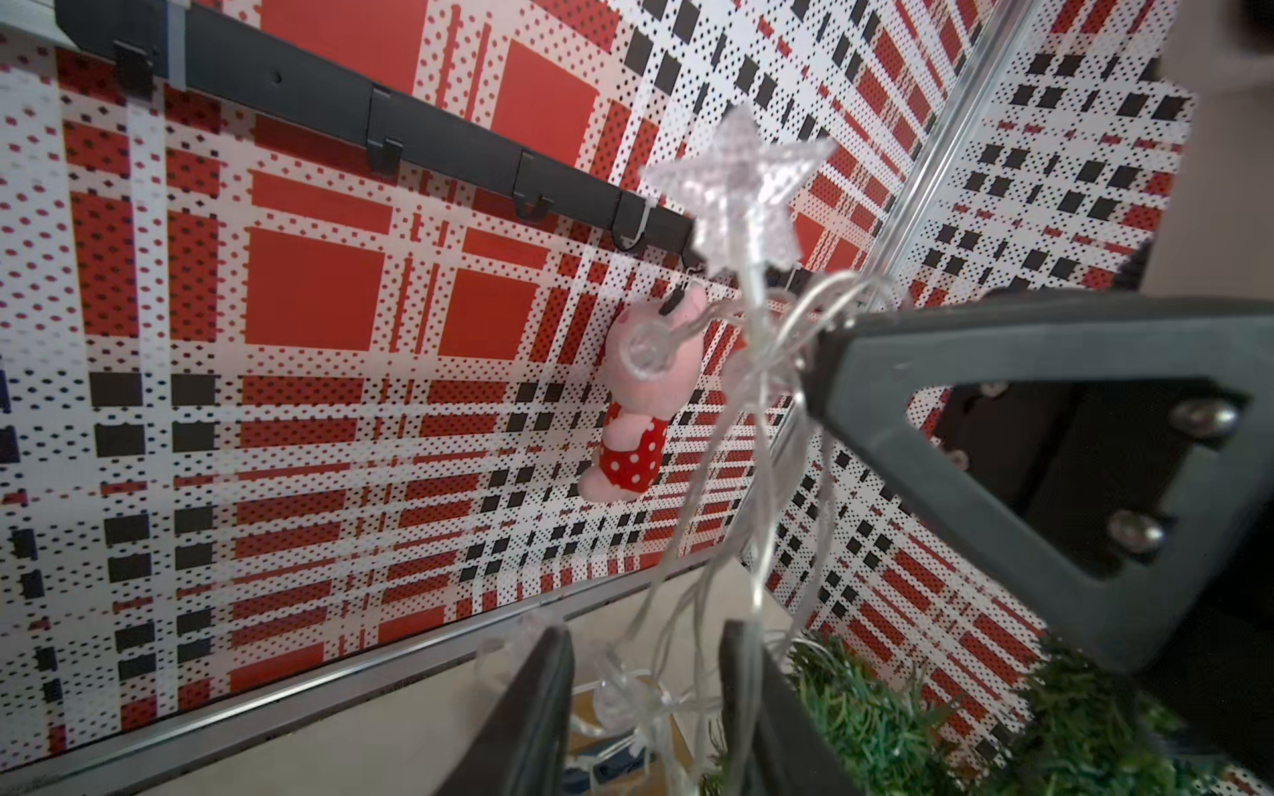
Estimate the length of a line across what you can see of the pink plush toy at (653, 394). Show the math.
True size ≈ 7.5 cm
Edges: (606, 386), (687, 401)
Apparent size = √((687 - 606)² + (401 - 386)²) = 82 px
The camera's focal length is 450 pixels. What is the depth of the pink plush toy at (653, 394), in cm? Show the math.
Distance = focal length × true size / apparent size = 450 × 7.5 / 82 = 41.2 cm
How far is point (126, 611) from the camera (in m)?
0.32
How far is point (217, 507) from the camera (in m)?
0.32
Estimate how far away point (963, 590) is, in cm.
61.7
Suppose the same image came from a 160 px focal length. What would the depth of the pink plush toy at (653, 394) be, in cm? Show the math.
Distance = focal length × true size / apparent size = 160 × 7.5 / 82 = 14.6 cm
